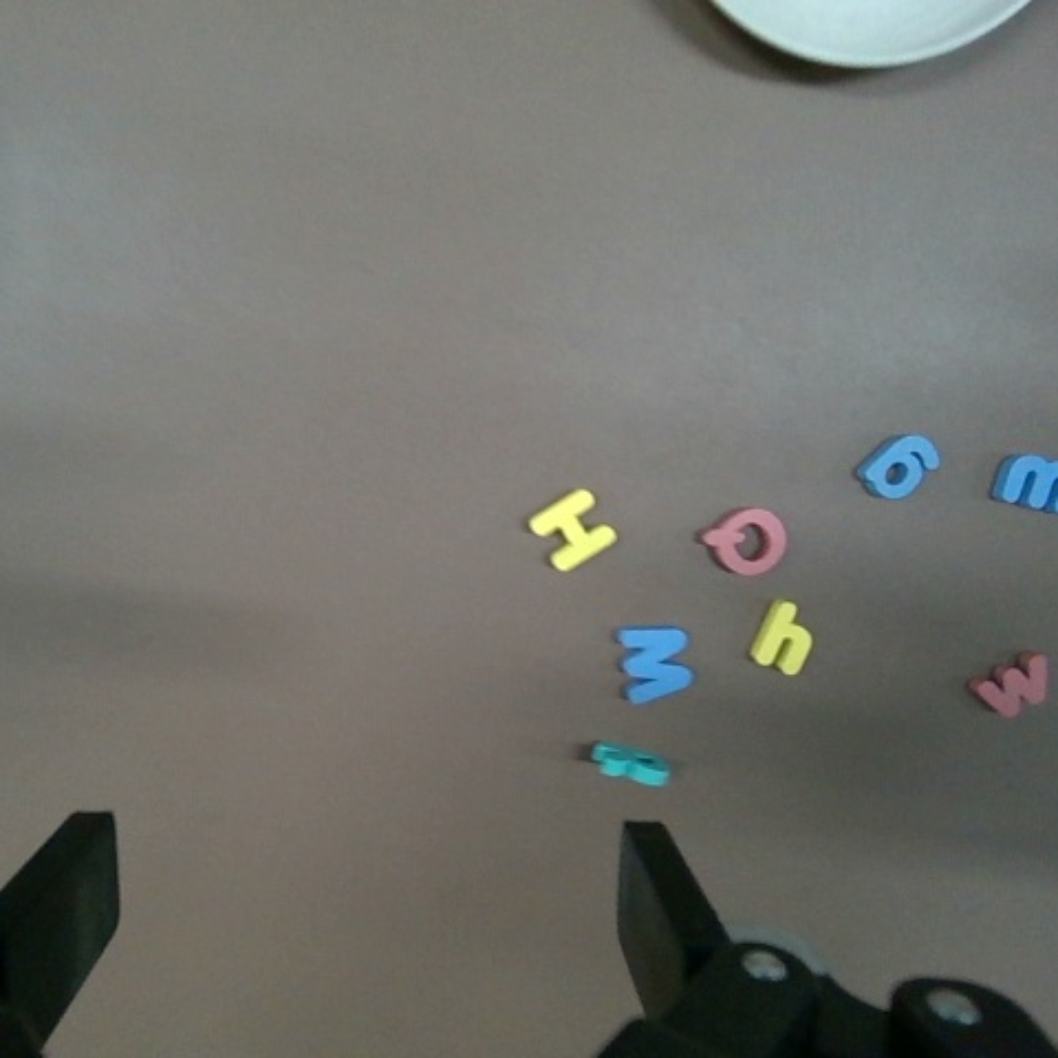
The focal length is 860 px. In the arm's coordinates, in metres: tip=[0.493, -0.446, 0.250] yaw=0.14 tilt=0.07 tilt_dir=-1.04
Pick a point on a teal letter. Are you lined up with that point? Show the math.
Teal letter: at (629, 763)
Where the gripper would land: (388, 587)
Gap right in the picture ≈ 0.116 m
Gap up in the picture ≈ -0.089 m
Picture right, in the arm's axes = (cos(yaw), sin(yaw)) = (cos(0.14), sin(0.14)) = (0.990, 0.140)
Picture up, in the arm's axes = (-sin(yaw), cos(yaw)) = (-0.140, 0.990)
Move = gap right * picture right + gap up * picture up = 0.116 * (0.990, 0.140) + (-0.089) * (-0.140, 0.990) = (0.127, -0.072) m
Target = tip + move = (0.493, -0.446) + (0.127, -0.072) = (0.620, -0.518) m
Distance to move = sqrt(0.127^2 + (-0.072)^2) = 0.146 m
Lined up (within 0.02 m)? 0.146 >= 0.02, so no
